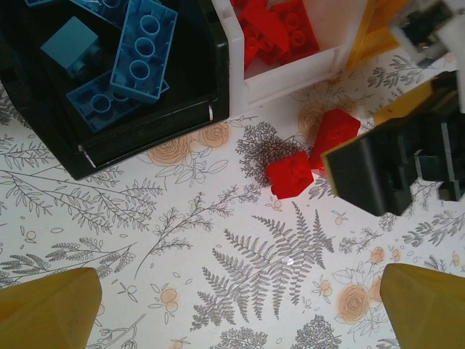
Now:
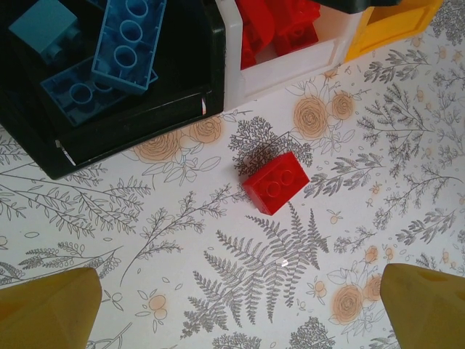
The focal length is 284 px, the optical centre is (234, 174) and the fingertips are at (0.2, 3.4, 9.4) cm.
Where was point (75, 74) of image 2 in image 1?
[96, 86]
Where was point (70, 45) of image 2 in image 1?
[92, 60]
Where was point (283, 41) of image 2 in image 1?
[285, 51]
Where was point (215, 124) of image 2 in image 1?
[223, 129]
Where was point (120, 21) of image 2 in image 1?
[135, 38]
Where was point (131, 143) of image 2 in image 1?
[144, 147]
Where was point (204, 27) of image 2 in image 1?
[209, 42]
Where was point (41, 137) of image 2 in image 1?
[66, 142]
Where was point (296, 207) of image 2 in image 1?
[301, 208]
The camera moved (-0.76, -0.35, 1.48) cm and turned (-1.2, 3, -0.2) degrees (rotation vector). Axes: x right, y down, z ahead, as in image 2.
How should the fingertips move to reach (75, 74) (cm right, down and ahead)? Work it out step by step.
Same point in image 1: (96, 86)
Lens distortion: small
Corrected for the turn = (96, 86) rotated by (1.2, -3, 0.2) degrees = (76, 76)
Shift in y = 76 − 74 = 2 px, too small to triangulate
Estimated depth ≈ 17.6 cm
Right of the camera ≈ -10.0 cm
Down from the camera ≈ -6.3 cm
From the fingertips = (right, down, depth) − fingertips = (-10.0, -6.3, 17.6) − (0.2, 3.4, 9.4) = (-10.2, -9.7, 8.2) cm
Between the fingers? no
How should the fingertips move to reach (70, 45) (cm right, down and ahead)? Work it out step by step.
Same point in image 1: (92, 60)
Lens distortion: small
Corrected for the turn = (92, 60) rotated by (1.2, -3, 0.2) degrees = (72, 49)
Shift in y = 49 − 45 = 4 px, too small to triangulate
Estimated depth ≈ 17.6 cm
Right of the camera ≈ -10.3 cm
Down from the camera ≈ -8.1 cm
From the fingertips = (right, down, depth) − fingertips = (-10.3, -8.1, 17.6) − (0.2, 3.4, 9.4) = (-10.5, -11.5, 8.2) cm
Between the fingers? no
